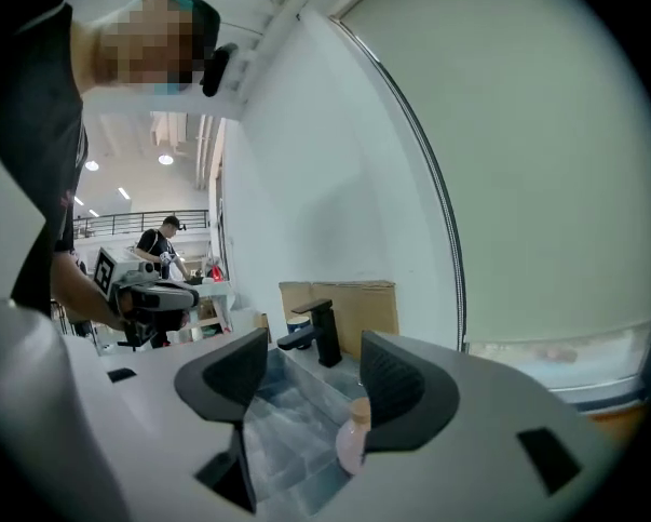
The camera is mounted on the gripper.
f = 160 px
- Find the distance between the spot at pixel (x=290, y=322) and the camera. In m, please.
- It's roughly 0.513 m from the lens.
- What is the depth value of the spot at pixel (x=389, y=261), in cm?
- Approximately 36.7 cm.
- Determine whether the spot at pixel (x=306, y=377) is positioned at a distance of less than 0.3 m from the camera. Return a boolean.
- False
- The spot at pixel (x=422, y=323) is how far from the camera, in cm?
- Roughly 30.7 cm.
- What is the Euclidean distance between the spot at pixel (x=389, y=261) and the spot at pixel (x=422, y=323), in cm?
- About 15.6 cm, straight-line.
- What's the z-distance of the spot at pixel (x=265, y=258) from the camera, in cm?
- 98.8 cm or so.
